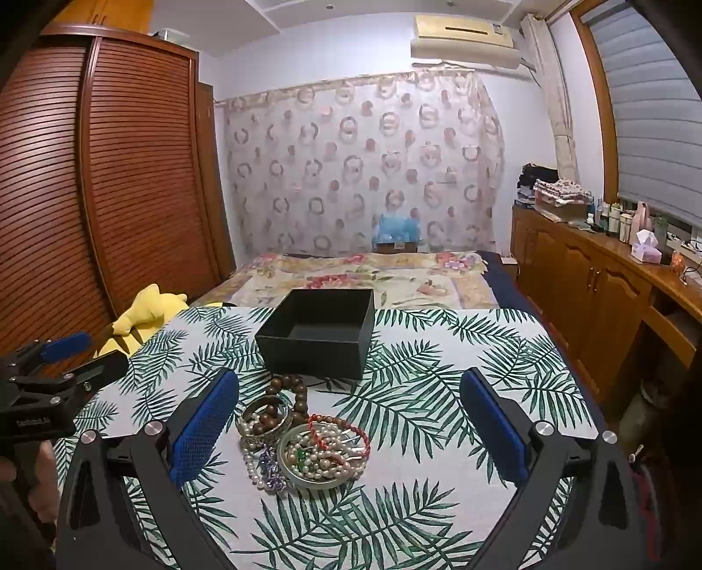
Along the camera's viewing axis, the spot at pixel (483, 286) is 1.114 meters out.
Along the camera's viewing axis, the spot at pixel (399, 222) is 2.060 meters out.
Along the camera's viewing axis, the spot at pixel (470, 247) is 2.018 meters out.
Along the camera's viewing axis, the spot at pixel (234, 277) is 1.373 meters out.
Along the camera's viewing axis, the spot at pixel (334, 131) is 1.847 meters out.
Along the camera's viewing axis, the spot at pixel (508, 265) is 1.864 meters out.
